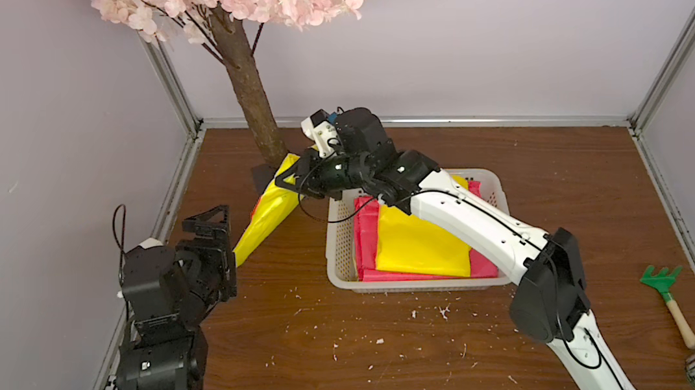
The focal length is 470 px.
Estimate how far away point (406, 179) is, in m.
0.647
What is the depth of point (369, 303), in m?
0.927
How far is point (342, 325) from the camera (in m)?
0.894
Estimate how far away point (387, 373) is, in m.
0.840
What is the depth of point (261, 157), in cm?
101.9
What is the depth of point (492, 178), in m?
0.989
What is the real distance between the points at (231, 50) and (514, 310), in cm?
60.4
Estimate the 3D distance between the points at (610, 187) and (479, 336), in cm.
49.7
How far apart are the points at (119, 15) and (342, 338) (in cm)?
66.9
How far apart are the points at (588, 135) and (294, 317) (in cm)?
85.2
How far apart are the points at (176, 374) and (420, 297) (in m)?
0.515
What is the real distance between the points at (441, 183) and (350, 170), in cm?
15.8
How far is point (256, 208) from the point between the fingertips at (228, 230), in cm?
6.7
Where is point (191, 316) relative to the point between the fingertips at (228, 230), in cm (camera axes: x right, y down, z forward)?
0.9, 8.4, -16.3
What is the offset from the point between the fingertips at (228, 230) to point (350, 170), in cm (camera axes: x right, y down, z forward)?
19.6, -9.5, -2.1
